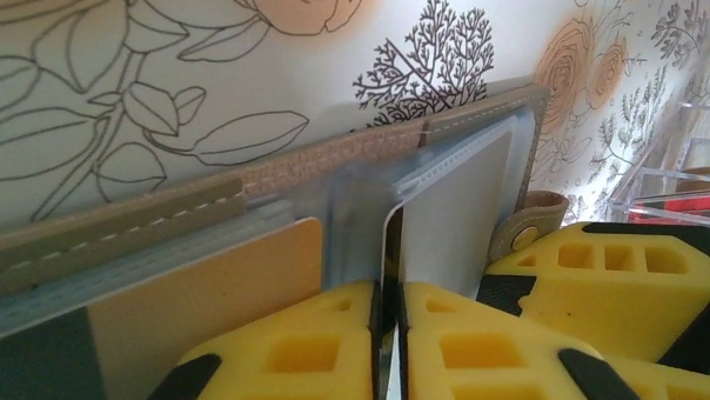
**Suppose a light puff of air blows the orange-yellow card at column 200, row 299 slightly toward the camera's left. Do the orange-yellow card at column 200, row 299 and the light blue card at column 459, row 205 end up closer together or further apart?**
further apart

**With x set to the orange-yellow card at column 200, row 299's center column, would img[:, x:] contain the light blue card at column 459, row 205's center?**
yes

